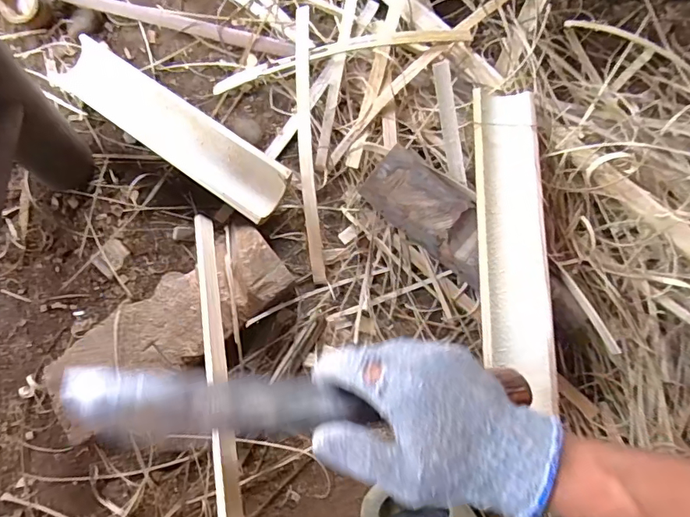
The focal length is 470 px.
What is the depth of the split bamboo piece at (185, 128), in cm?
60.4
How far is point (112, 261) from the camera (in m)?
0.603
